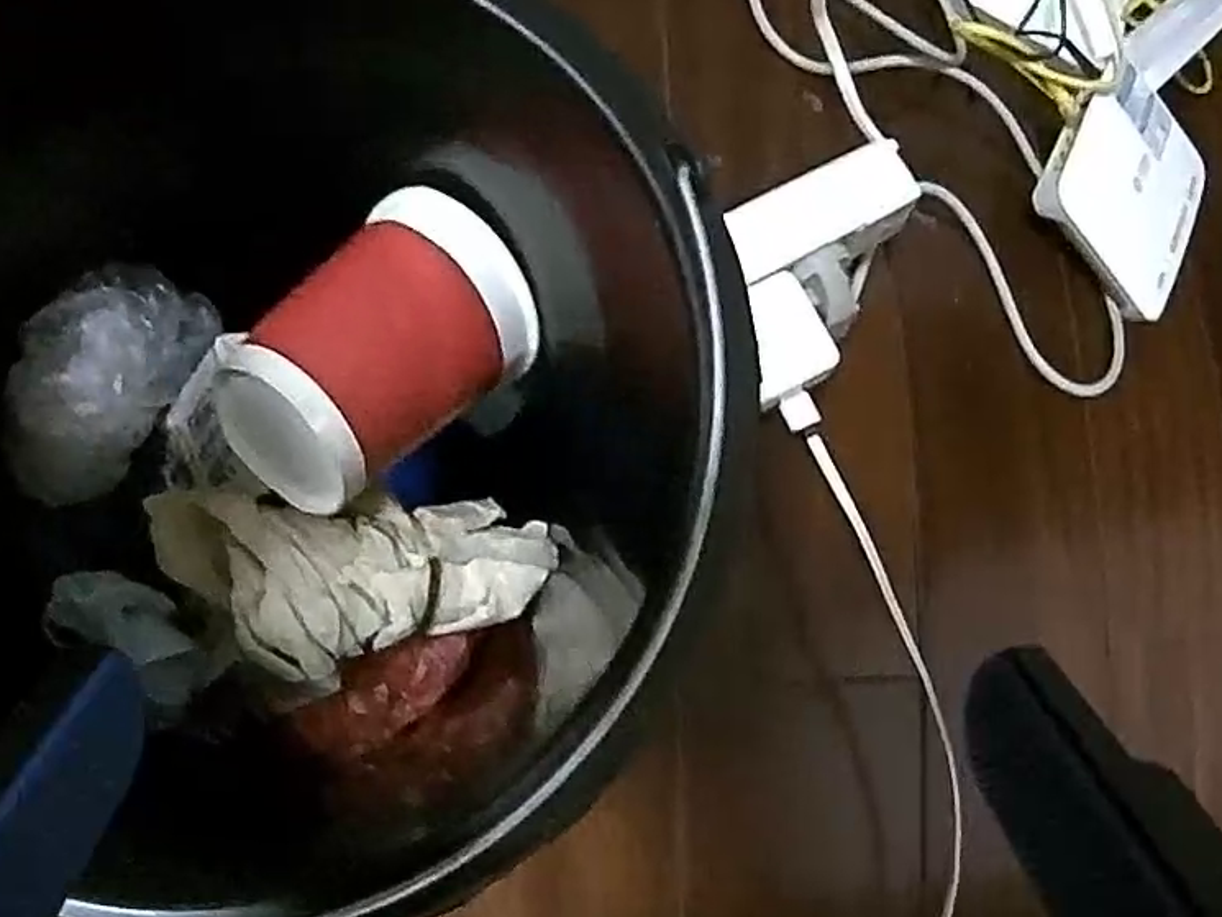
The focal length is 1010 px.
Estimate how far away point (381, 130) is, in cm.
29.2
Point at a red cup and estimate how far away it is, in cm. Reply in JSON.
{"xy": [417, 314], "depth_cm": 27.8}
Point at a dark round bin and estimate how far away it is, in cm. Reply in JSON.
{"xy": [197, 91], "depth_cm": 27.5}
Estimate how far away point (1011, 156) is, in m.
0.550
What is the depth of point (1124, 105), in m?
0.522
